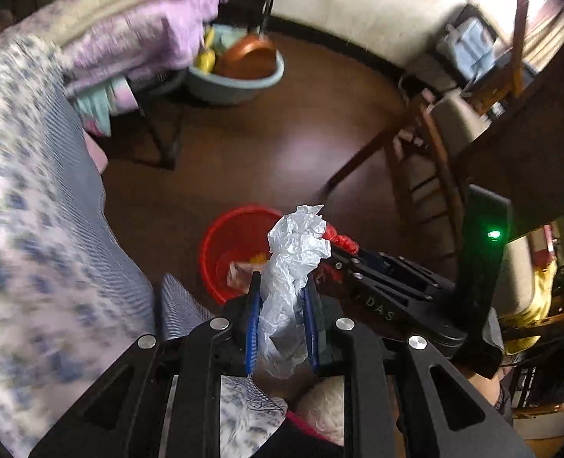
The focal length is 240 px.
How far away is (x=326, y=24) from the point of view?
968 millimetres

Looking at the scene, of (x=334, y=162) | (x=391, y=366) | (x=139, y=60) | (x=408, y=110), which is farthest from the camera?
(x=334, y=162)

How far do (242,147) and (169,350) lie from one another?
0.713 meters

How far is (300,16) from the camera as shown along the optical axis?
3.029 feet

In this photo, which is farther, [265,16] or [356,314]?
[265,16]

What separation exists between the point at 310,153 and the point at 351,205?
232 mm

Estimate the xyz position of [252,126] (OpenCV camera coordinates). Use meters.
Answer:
(-0.101, -0.344, 0.747)

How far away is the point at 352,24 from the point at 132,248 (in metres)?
1.521

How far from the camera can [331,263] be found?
18.3cm

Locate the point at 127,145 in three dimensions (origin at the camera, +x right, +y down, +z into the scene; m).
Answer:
(-0.468, -0.247, 0.574)

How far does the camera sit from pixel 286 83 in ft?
2.902

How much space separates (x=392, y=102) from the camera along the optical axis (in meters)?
1.173

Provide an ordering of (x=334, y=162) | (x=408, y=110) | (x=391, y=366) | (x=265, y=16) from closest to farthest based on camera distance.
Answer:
(x=391, y=366), (x=408, y=110), (x=265, y=16), (x=334, y=162)

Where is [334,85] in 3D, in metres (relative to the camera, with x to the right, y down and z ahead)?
(0.261, -0.709, 1.004)

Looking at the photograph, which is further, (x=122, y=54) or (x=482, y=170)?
(x=482, y=170)

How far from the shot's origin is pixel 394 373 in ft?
0.203

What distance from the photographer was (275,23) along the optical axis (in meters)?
0.956

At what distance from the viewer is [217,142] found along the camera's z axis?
0.685 m

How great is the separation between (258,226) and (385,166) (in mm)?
697

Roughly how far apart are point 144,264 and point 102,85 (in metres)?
0.418

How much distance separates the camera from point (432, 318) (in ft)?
0.364

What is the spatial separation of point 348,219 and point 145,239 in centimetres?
61.6

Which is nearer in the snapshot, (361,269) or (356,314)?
(356,314)
